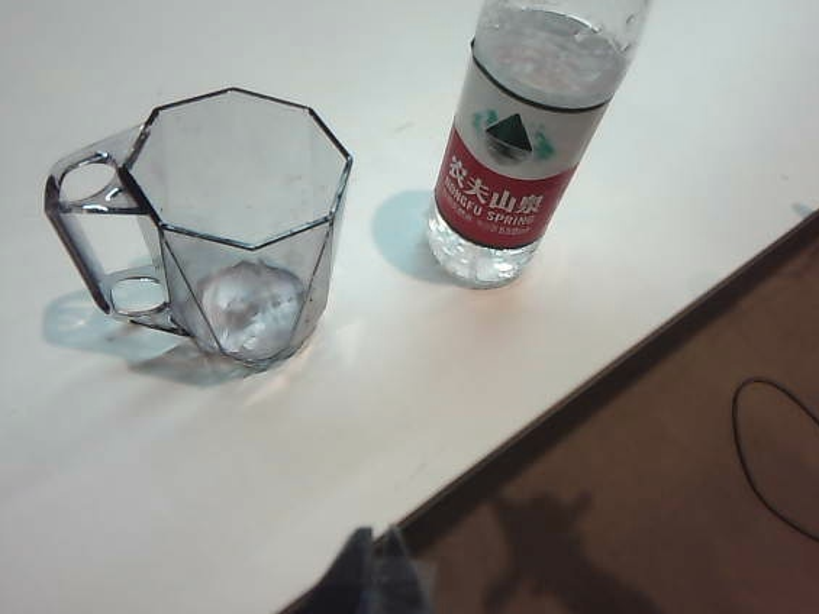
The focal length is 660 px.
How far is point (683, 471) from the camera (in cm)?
109.7
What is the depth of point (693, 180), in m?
0.451
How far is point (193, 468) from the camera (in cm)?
27.7
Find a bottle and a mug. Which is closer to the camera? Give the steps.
Bottle: pixel (515, 161), depth ~ 27.2 cm
Mug: pixel (232, 225), depth ~ 30.0 cm
Compare the depths: 27.2 < 30.0
Closer to the camera: bottle
